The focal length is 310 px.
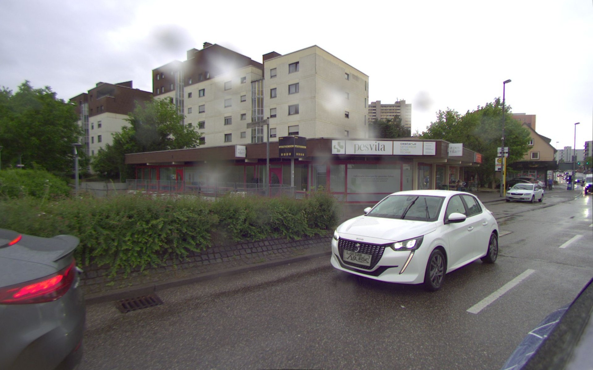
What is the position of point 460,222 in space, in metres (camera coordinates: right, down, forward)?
(2.78, 0.66, 5.10)

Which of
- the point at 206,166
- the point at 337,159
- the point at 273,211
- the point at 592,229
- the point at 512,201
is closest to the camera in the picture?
the point at 273,211

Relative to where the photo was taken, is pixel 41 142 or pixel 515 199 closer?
pixel 515 199

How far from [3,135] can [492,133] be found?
177 feet

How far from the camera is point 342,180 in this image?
66.0 ft

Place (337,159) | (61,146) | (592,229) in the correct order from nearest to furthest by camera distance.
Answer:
(592,229) < (337,159) < (61,146)

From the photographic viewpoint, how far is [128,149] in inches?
1409

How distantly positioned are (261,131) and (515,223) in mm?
37681

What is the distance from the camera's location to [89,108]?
6237 cm

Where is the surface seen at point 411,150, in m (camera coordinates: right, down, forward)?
(7.37, -1.86, 19.01)

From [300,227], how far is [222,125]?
4587cm

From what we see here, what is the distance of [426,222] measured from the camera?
4696 millimetres

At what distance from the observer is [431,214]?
579 centimetres

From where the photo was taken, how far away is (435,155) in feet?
65.0

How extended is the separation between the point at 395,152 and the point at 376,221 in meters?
15.0

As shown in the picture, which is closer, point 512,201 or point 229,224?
point 229,224

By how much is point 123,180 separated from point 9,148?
42.9ft

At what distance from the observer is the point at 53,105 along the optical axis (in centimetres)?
3460

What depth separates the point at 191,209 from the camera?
17.6 ft

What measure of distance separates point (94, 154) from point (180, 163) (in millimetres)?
35522

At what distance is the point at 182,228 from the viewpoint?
17.5 ft

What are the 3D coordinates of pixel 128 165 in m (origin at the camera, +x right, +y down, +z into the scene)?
(-19.79, -1.83, 36.98)

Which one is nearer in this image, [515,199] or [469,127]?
[515,199]
